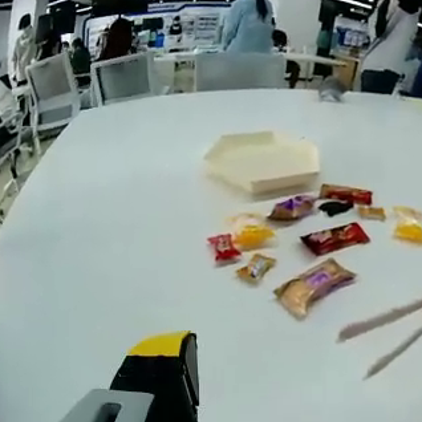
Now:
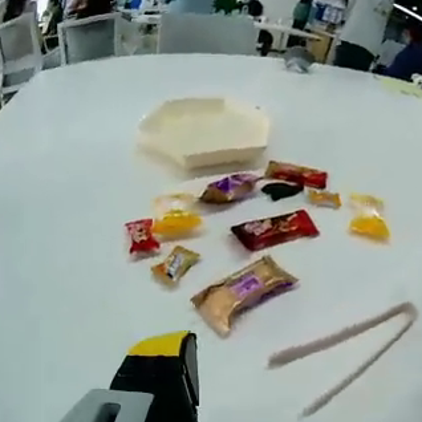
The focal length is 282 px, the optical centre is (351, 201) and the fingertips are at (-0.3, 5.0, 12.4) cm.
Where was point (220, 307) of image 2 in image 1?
[298, 295]
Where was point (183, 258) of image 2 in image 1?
[263, 262]
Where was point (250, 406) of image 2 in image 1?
[323, 371]
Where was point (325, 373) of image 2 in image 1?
[382, 345]
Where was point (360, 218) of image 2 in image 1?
[402, 225]
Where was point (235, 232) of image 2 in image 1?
[303, 241]
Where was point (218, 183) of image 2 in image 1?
[284, 204]
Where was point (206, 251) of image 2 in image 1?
[280, 256]
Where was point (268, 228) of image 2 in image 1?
[329, 237]
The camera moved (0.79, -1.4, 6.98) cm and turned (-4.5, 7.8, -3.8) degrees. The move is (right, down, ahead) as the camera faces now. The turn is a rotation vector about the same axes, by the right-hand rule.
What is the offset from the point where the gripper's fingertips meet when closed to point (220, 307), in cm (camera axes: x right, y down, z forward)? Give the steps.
Same point in image 1: (298, 295)
Lens distortion: too large to triangulate
Estimated depth ≈ 18.6 cm
Right of the camera ≈ -9.8 cm
Down from the camera ≈ 8.0 cm
From the fingertips = (right, down, depth) - fingertips = (-9.8, 8.0, 18.6) - (-0.3, 5.0, 12.4) = (-9.5, 3.0, 6.2) cm
Would the fingertips close on that exact spot? no
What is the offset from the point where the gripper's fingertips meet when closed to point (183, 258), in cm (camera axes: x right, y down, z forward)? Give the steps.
Same point in image 1: (263, 262)
Lens distortion: too large to triangulate
Estimated depth ≈ 21.2 cm
Right of the camera ≈ -14.6 cm
Down from the camera ≈ 4.9 cm
From the fingertips = (right, down, depth) - fingertips = (-14.6, 4.9, 21.2) - (-0.3, 5.0, 12.4) = (-14.3, -0.1, 8.8) cm
Would the fingertips close on that exact spot? no
